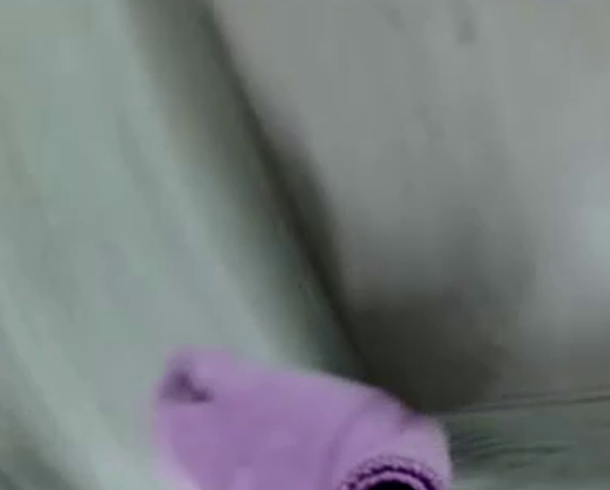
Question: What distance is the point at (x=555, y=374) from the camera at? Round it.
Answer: 10 cm

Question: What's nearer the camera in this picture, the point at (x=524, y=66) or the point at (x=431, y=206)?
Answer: the point at (x=524, y=66)

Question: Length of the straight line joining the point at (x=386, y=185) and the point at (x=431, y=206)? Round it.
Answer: 2 cm

